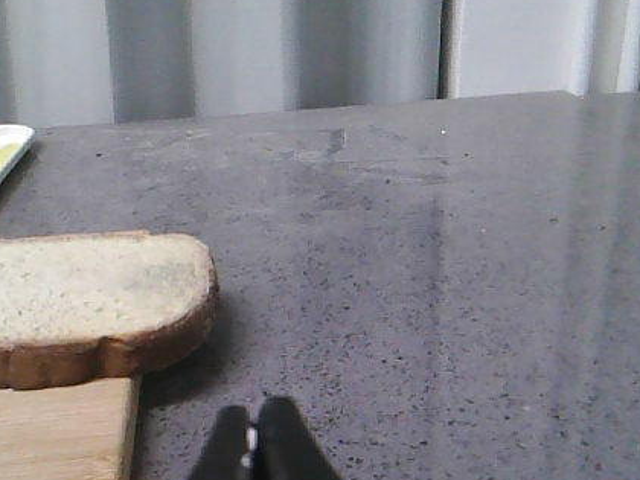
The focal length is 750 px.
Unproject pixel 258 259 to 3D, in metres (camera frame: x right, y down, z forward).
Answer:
(-0.034, 0.011, 0.416)

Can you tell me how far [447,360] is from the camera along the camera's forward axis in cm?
31.6

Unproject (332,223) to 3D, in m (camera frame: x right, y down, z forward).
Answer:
(0.008, -0.010, 0.465)

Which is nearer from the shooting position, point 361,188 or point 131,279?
point 131,279

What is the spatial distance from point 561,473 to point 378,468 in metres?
0.06

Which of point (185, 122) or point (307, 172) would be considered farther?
point (185, 122)

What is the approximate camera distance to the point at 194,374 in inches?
12.15

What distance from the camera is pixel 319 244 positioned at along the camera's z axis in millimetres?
435

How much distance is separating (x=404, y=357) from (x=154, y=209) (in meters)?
0.24

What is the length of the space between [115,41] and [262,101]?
0.16m

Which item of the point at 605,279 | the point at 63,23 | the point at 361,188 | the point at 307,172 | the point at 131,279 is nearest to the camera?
the point at 131,279

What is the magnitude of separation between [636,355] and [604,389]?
3.1cm

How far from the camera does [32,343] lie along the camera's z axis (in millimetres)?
267

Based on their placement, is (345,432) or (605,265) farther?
(605,265)

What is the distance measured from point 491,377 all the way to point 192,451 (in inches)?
4.81

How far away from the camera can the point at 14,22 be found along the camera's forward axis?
732 millimetres

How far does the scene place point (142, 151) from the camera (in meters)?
0.62

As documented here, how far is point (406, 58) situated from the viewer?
2.497 ft

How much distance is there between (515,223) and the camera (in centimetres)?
45.8

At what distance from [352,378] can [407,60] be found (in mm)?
519

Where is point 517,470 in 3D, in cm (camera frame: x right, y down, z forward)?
(6.4, 7.6, 25.4)

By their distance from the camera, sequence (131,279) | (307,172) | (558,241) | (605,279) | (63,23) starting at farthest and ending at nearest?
1. (63,23)
2. (307,172)
3. (558,241)
4. (605,279)
5. (131,279)

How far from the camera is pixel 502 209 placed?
0.48 metres
